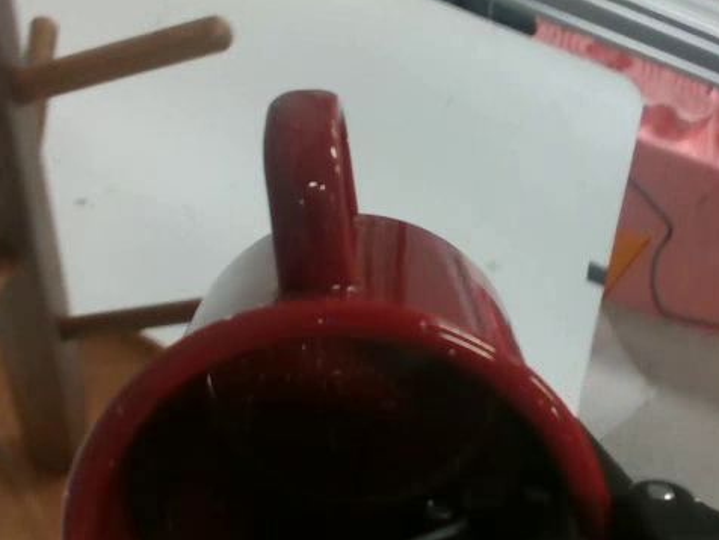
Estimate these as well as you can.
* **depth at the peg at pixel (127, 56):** 0.229m
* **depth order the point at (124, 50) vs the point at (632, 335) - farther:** the point at (632, 335)
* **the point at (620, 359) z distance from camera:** 1.307m
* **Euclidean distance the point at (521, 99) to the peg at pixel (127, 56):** 0.515m
